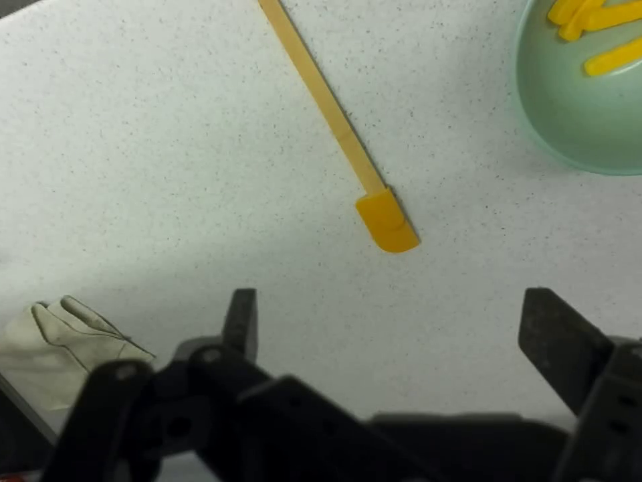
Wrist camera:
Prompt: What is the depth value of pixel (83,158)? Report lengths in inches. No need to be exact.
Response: 18 in or so.

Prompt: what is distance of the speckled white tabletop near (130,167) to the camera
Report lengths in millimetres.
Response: Somewhere near 453 mm.

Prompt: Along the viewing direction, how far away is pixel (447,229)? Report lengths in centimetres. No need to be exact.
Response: 47 cm or so.

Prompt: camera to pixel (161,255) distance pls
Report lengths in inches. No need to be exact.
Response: About 20 in from the camera.

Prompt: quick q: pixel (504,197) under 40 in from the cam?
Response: Yep

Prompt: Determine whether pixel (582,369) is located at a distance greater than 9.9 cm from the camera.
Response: Yep

